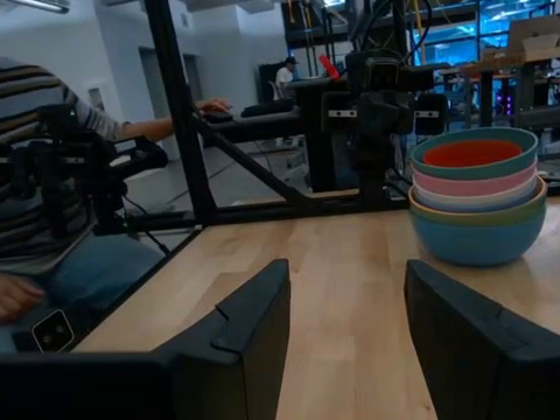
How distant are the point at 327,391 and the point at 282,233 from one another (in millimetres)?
405

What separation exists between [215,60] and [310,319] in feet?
18.047

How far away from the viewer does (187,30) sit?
5.324 m

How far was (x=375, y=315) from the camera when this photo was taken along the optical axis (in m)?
0.413

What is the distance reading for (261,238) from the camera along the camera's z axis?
2.300 ft

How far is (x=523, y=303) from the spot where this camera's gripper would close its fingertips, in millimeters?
376

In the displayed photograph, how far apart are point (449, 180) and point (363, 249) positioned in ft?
0.628

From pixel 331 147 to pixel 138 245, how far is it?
20.63 inches

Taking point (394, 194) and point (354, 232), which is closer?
point (354, 232)

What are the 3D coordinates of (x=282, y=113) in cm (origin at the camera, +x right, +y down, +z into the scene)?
(1.1, -29.2, 115.2)

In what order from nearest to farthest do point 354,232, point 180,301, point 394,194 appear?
point 180,301 → point 354,232 → point 394,194

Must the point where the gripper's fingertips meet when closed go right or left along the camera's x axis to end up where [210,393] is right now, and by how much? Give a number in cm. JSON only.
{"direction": "left", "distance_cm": 2.7}

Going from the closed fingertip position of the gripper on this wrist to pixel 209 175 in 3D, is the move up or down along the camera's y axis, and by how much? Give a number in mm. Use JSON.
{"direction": "up", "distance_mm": 93}

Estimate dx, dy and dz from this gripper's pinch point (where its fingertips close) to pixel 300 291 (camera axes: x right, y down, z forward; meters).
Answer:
(0.009, 0.086, 0.384)

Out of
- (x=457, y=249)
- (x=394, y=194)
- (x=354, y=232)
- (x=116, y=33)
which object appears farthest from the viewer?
(x=116, y=33)

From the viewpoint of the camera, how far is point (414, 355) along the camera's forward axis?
1.124 ft

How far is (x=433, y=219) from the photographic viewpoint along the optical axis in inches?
18.37

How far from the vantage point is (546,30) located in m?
2.022

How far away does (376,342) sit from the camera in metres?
0.370

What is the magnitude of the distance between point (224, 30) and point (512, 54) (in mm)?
4118

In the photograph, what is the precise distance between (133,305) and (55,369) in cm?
54.6

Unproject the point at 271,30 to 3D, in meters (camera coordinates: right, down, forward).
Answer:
(-0.112, -2.449, 5.187)

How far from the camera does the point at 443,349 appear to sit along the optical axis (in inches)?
3.00

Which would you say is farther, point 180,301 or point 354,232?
point 354,232

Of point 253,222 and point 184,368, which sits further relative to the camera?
point 253,222

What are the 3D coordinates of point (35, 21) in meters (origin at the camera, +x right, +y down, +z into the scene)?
(-3.182, -2.462, 5.146)

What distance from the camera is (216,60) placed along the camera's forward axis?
211.33 inches
